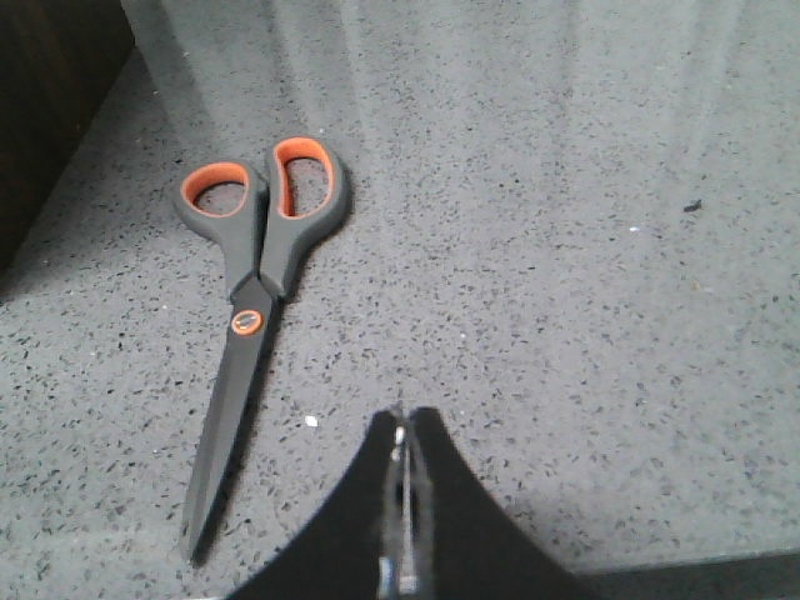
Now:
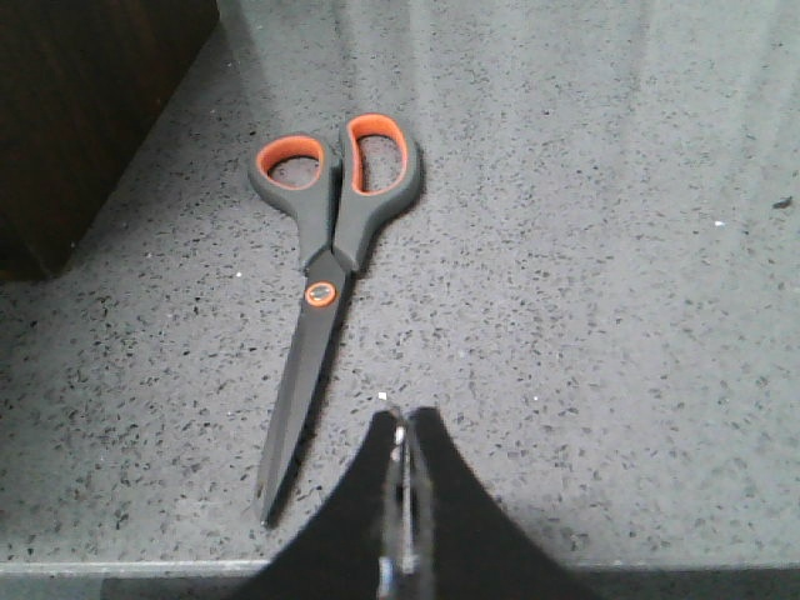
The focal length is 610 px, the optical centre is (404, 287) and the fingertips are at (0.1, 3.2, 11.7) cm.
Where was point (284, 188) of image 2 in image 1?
[210, 215]
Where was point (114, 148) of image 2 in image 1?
[34, 178]
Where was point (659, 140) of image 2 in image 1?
[576, 151]
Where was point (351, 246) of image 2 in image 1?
[278, 271]
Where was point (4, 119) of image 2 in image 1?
out of view
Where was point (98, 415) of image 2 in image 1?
[18, 462]
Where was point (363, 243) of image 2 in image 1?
[289, 267]
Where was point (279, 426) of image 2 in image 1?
[205, 461]
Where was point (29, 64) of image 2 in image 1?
out of view
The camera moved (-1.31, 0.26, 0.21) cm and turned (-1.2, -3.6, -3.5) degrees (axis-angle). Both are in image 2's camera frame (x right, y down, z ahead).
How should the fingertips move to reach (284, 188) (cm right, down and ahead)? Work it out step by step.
Match in image 1: (210, 215)
Lens distortion: small
With the camera's turn undone = (210, 215) rotated by (1.2, 3.6, 3.5) degrees = (256, 193)
Disparity in x = 256 - 284 = -28 px
Pixels from centre = 256 - 404 = -148 px
Depth = (focal length · move right - pixels from centre · move ahead) / disparity = (610 · (-1.31) - (-148) · 0.21) / (-28) = (-799.1 - (-31.08)) / (-28) = -768.02 / (-28) = 27.4 cm
Right of the camera = (x - centre x) · depth / focal length = (284 - 404) · 27.4 / 610 = -5.4 cm
Down from the camera = (y - centre y) · depth / focal length = (188 - 287) · 27.4 / 610 = -4.4 cm
From the fingertips = (right, down, depth) - fingertips = (-5.4, -4.4, 27.4) - (0.1, 3.2, 11.7) = (-5.5, -7.6, 15.7) cm
Is that point where the fingertips would close? no
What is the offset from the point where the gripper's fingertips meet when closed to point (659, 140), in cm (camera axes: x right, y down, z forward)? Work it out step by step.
Match in image 1: (576, 151)
Lens distortion: small
With the camera's turn undone = (576, 151) rotated by (1.2, 3.6, 3.5) degrees = (628, 147)
Disparity in x = 628 - 659 = -31 px
Pixels from centre = 628 - 404 = 224 px
Depth = (focal length · move right - pixels from centre · move ahead) / disparity = (610 · (-1.31) - 224 · 0.21) / (-31) = (-799.1 - 47.04) / (-31) = -846.14 / (-31) = 27.3 cm
Right of the camera = (x - centre x) · depth / focal length = (659 - 404) · 27.3 / 610 = 11.4 cm
Down from the camera = (y - centre y) · depth / focal length = (140 - 287) · 27.3 / 610 = -6.6 cm
From the fingertips = (right, down, depth) - fingertips = (11.4, -6.6, 27.3) - (0.1, 3.2, 11.7) = (11.3, -9.8, 15.6) cm
Is that point where the fingertips would close? no
